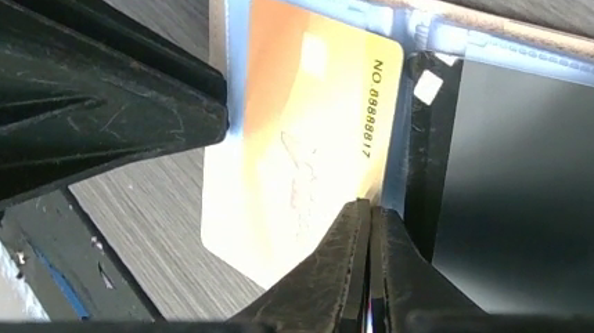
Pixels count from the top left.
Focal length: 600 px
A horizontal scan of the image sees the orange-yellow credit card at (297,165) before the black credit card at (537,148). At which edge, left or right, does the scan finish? right
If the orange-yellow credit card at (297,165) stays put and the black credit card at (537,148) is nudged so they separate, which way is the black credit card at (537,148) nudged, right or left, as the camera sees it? right
